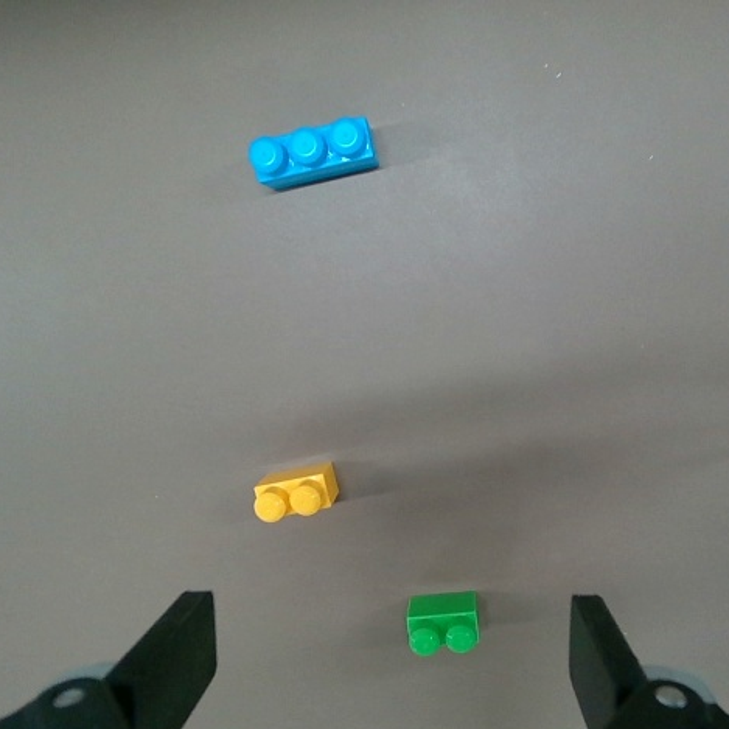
is the green brick located at [445, 617] over 120 millimetres wide
Yes or no?
no
Where along the depth axis is the green brick located at [445, 617], counting from the camera, in mm? Say it as you would aloud.
five hundred thirty-four millimetres
From where this photo was taken, how far away is the yellow block located at [306, 490], in mm? Say it as you would aloud.
five hundred millimetres
